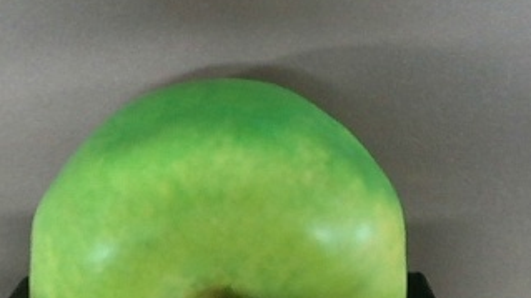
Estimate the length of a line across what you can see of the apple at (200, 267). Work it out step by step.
Real span ≈ 7.5 cm
Edge pixels: (30, 267), (405, 267)
Span in the image = 405 - 30 = 375 px
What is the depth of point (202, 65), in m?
0.18
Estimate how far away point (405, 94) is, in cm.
17.6
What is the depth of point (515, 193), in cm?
17.9
